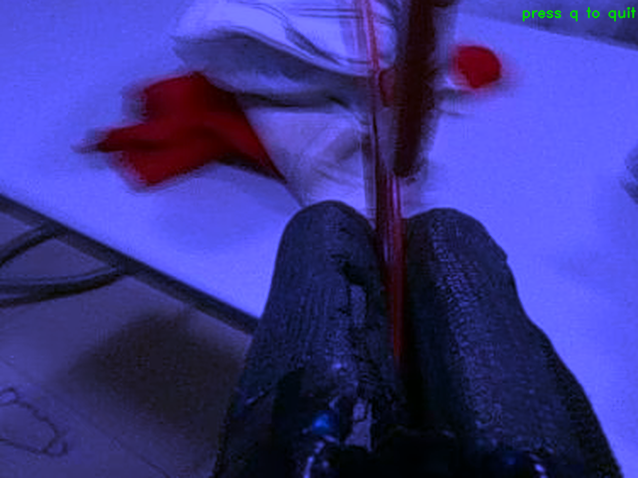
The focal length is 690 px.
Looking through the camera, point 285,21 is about 39.9 centimetres away.
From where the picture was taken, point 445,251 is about 7.7 centimetres away.
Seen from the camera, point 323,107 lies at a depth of 44.6 centimetres.
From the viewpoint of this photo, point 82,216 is 41.5 centimetres away.
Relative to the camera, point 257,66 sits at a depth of 41.2 centimetres.
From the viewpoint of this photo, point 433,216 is 8.4 centimetres away.
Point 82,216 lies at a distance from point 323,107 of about 16.4 centimetres.
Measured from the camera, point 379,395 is 6.2 centimetres away.
